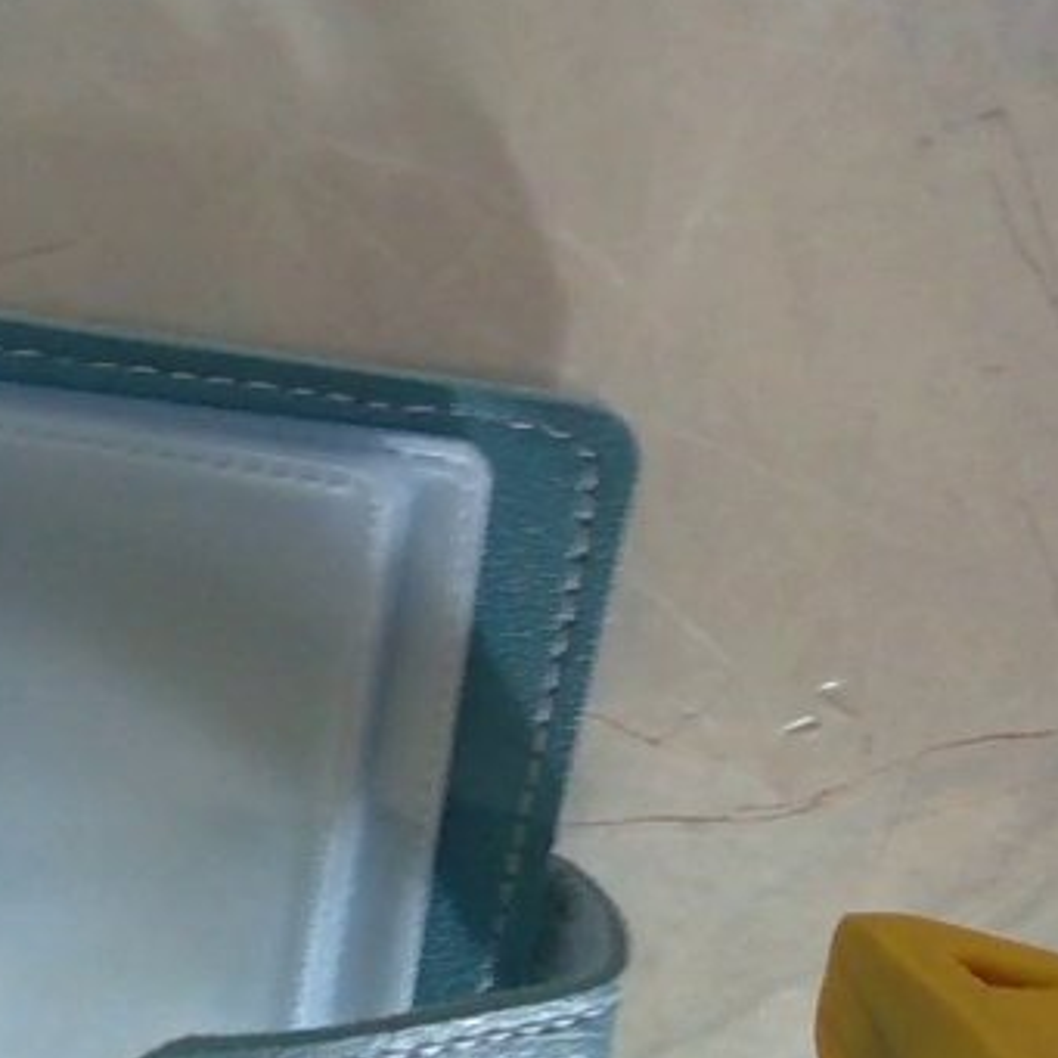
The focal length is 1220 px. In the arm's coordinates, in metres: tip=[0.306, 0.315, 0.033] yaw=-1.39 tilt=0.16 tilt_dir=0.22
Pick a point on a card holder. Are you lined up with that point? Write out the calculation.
Card holder: at (144, 668)
Where the gripper would land: (380, 991)
Offset right in the image ≈ -0.021 m
Offset up in the image ≈ 0.018 m
Image right, in the arm's axes = (cos(yaw), sin(yaw)) = (cos(-1.39), sin(-1.39)) = (0.180, -0.984)
Image up, in the arm's axes = (-sin(yaw), cos(yaw)) = (0.984, 0.180)
Move = offset right × image right + offset up × image up = -0.021 × (0.180, -0.984) + 0.018 × (0.984, 0.180) = (0.014, 0.024) m
Target = tip + move = (0.306, 0.315) + (0.014, 0.024) = (0.320, 0.339) m
Length of the move = √(0.014² + 0.024²) = 0.028 m
Lined up (within 0.02 m)? 0.028 ≥ 0.02, so no
